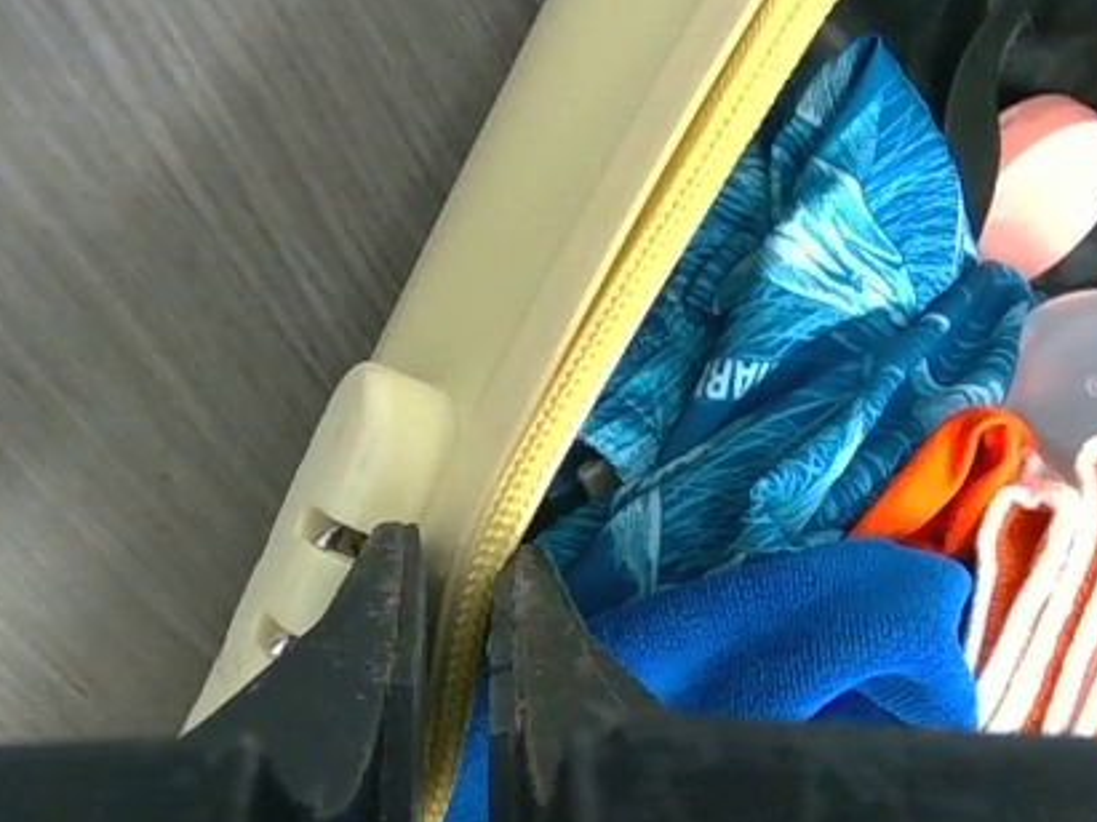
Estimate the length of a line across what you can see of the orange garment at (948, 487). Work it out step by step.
True size ≈ 1.7 cm
Edges: (911, 456), (983, 516)
Apparent size = √((983 - 911)² + (516 - 456)²) = 94 px
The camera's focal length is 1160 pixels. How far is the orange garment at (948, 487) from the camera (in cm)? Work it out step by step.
Distance from the camera = focal length × true size / apparent size = 1160 × 1.7 / 94 = 21.0 cm
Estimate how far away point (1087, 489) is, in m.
0.219
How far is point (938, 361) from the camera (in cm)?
23.0
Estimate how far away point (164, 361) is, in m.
0.228
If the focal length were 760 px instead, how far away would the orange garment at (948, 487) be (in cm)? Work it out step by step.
Distance from the camera = focal length × true size / apparent size = 760 × 1.7 / 94 = 13.7 cm
